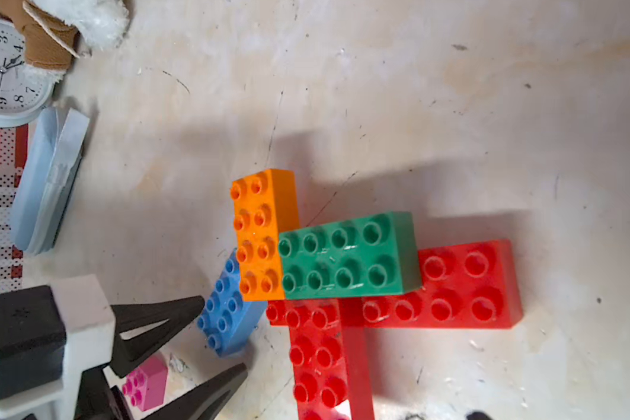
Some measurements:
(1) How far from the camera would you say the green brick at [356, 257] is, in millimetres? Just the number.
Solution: 172
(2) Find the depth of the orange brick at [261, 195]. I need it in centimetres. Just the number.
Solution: 20.9
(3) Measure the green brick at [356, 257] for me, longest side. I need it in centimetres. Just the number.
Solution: 6.3
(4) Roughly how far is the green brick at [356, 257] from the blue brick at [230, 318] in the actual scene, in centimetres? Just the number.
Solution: 11.3
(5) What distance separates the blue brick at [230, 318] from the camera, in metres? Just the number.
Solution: 0.254
